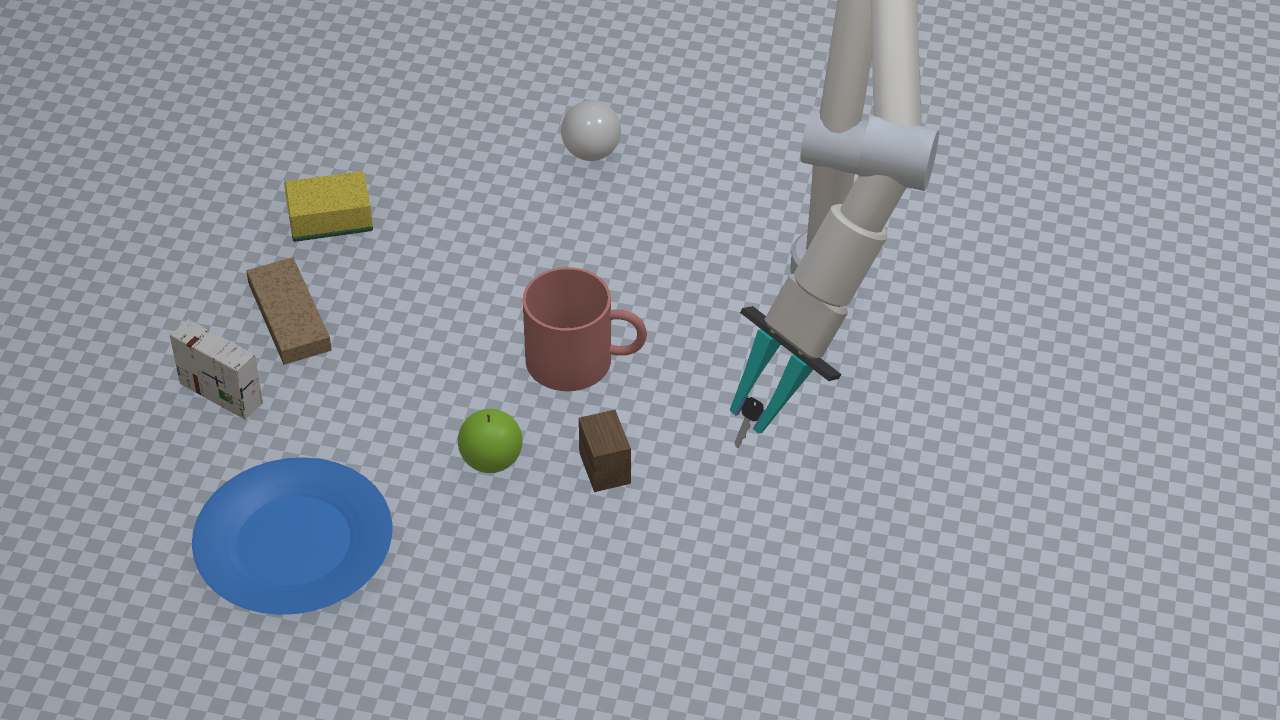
How far does point (800, 367) lie from the point of view of this shot?
(A) 2.08 m (B) 0.61 m (C) 1.38 m (D) 0.92 m
(A) 2.08 m

Is the box at (216, 369) more distant from the camera than 5 m?
(A) No (B) Yes
(A) No

What's the z-distance of the ball at (591, 130) from the camera?
(A) 1.28 m (B) 0.33 m (C) 0.65 m (D) 2.50 m
(D) 2.50 m

what is distance of the block at (604, 450) to the camera
(A) 4.49 m (B) 2.19 m
(B) 2.19 m

Not the pixel distance, the real one: how far is the key at (750, 415) from the box at (216, 369)?
(A) 0.53 m (B) 0.83 m
(A) 0.53 m

Please report the distance between the lens and the key at (750, 415).
(A) 1.19 m (B) 2.13 m
(B) 2.13 m

